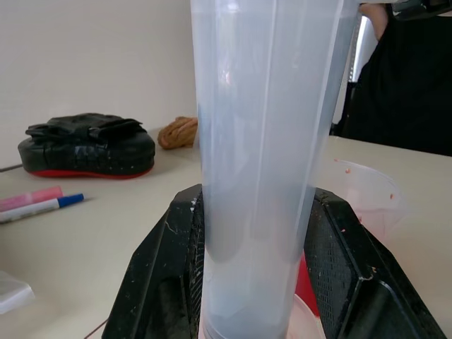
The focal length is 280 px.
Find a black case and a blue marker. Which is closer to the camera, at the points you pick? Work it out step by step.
Black case: pixel (88, 144), depth ≈ 42.5 cm
Blue marker: pixel (39, 204), depth ≈ 35.1 cm
Compare the depths: 35.1 < 42.5
Answer: blue marker
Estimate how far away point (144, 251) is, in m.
0.065
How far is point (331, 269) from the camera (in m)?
0.068
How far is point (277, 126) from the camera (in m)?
0.068
